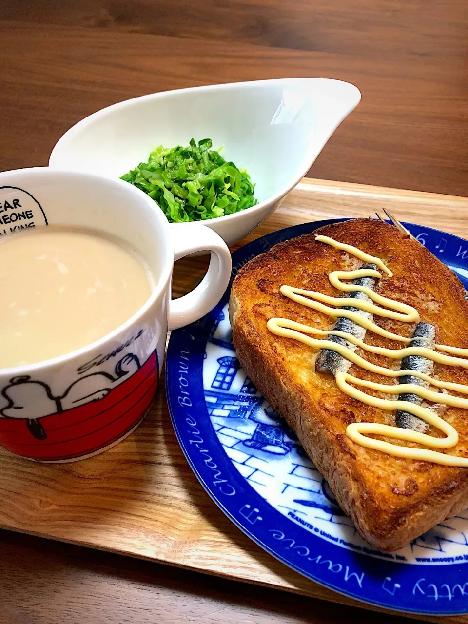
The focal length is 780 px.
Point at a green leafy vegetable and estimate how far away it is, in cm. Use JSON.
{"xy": [193, 182], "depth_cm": 44.0}
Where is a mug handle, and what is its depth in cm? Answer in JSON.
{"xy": [211, 280], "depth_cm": 37.1}
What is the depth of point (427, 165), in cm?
57.5
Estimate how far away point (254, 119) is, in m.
0.487
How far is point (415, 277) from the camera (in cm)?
40.6
